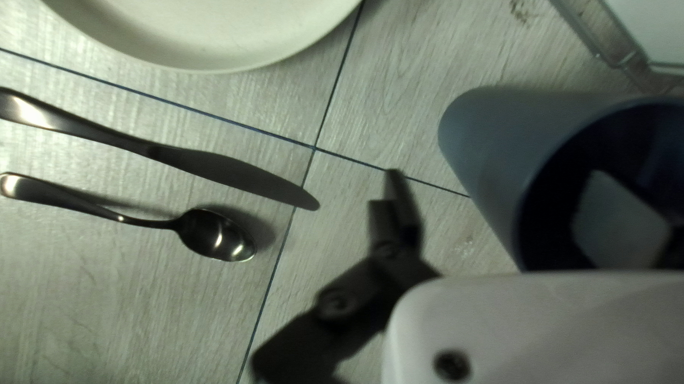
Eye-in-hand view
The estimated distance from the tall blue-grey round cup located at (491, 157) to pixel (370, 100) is one hundred twenty-one millimetres.
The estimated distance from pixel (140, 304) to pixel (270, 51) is two hundred thirty-three millimetres.
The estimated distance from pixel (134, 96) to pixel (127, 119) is eighteen millimetres.
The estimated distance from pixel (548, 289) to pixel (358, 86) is two hundred nine millimetres.
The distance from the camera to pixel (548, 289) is eighty-one millimetres.
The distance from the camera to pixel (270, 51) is two hundred forty-four millimetres.
